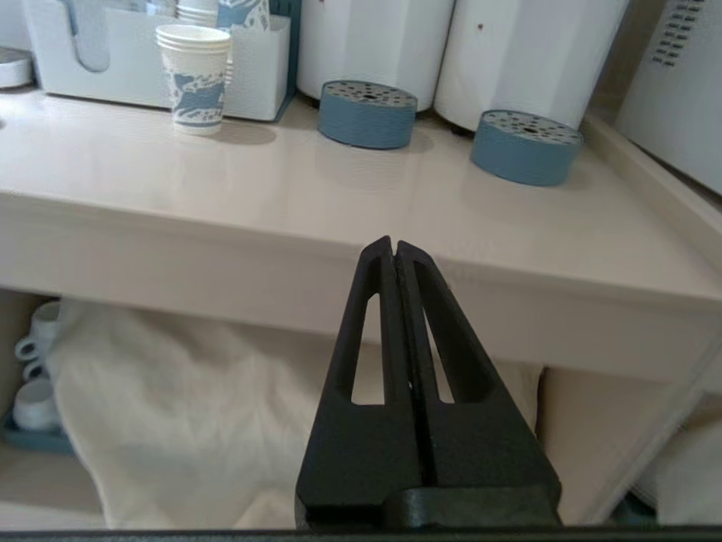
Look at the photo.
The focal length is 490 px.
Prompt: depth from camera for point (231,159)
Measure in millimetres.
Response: 493 mm

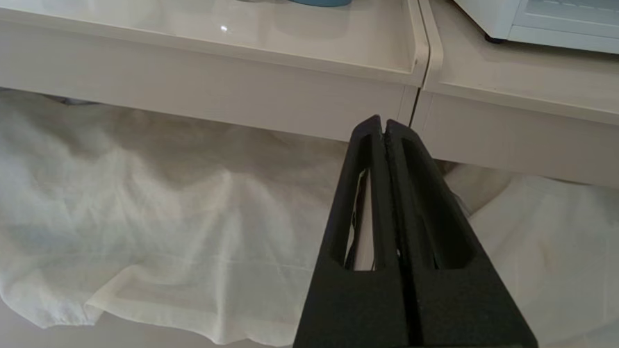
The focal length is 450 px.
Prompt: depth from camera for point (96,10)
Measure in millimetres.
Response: 527 mm

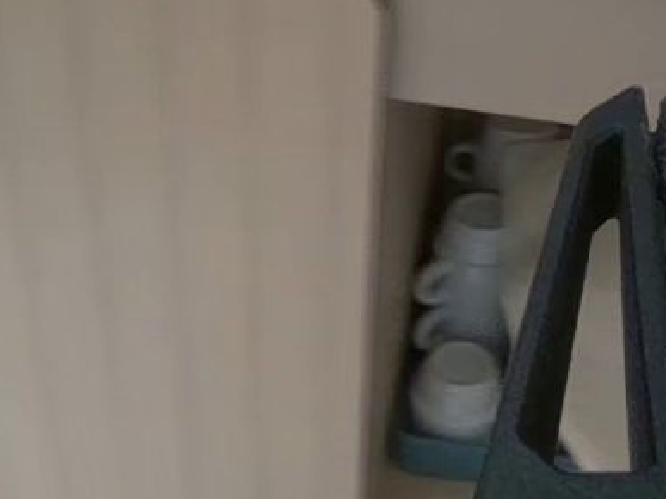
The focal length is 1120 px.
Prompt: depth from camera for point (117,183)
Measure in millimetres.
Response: 647 mm

